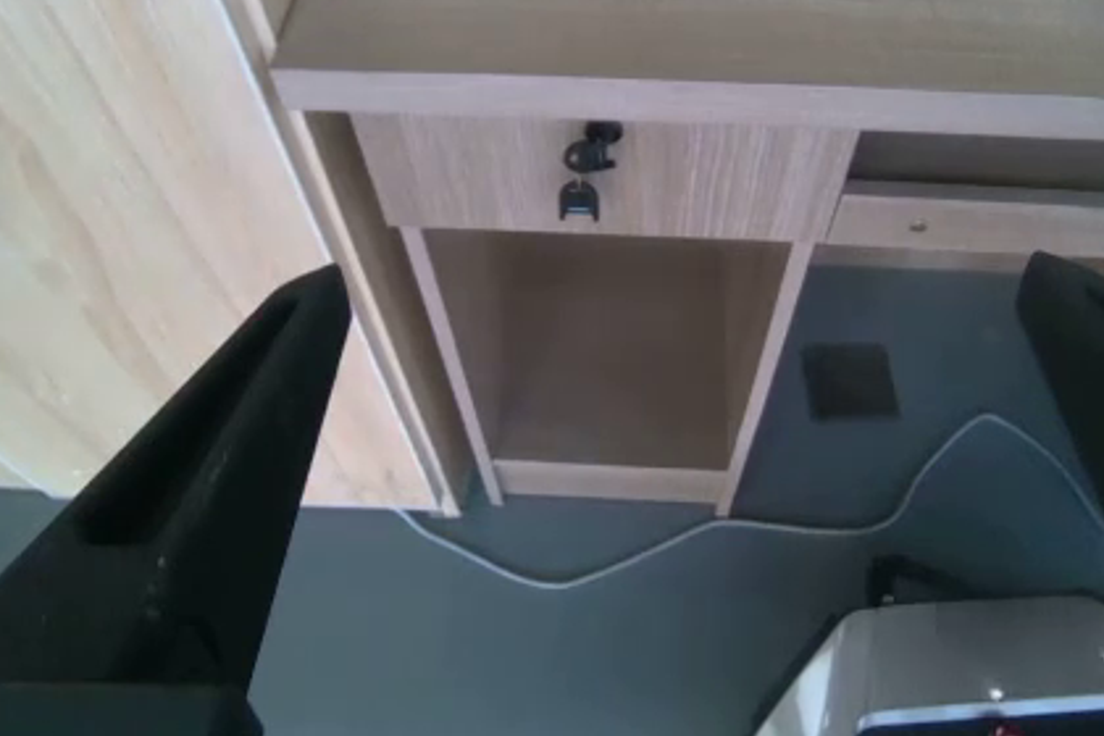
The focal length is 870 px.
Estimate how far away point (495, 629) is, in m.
0.924
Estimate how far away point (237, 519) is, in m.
0.095
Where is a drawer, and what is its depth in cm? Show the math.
Pixel: (742, 182)
Opposite edges: (372, 172), (843, 185)
Size in the image = sqrt((843 - 372)^2 + (185 - 172)^2) = 471 px
Physical size ≈ 26.9 cm
Depth = focal length * physical size / size in the image = 870 * 26.9 / 471 = 49.7 cm
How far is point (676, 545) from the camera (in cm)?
96.7
